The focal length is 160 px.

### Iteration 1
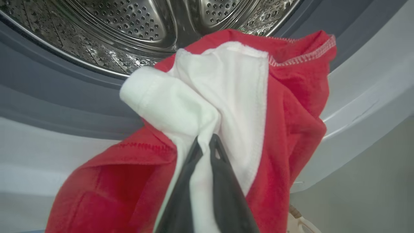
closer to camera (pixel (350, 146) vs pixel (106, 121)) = pixel (106, 121)
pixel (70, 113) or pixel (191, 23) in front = pixel (70, 113)
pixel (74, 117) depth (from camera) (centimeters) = 11.0
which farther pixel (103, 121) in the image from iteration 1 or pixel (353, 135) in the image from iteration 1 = pixel (353, 135) in the image from iteration 1

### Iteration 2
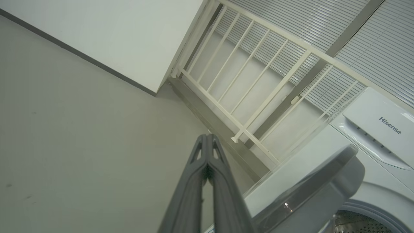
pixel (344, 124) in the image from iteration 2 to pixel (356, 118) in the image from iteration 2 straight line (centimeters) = 2.5
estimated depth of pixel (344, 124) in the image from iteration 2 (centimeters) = 33.9
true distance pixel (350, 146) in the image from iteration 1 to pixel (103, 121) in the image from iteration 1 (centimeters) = 26.1
